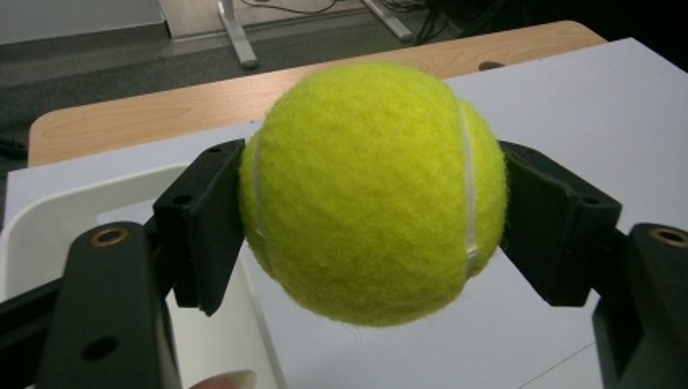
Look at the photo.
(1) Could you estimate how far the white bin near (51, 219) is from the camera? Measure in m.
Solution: It's roughly 0.180m from the lens.
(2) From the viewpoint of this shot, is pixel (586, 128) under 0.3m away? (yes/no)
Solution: no
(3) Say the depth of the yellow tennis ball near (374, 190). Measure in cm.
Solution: 5.7cm, roughly.
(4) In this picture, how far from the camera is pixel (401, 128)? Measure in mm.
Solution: Pixel (401, 128) sits about 58mm away.
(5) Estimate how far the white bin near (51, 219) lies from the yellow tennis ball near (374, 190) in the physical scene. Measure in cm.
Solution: It's about 19.9cm.
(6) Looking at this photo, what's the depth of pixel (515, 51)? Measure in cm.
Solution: Somewhere near 53.6cm.
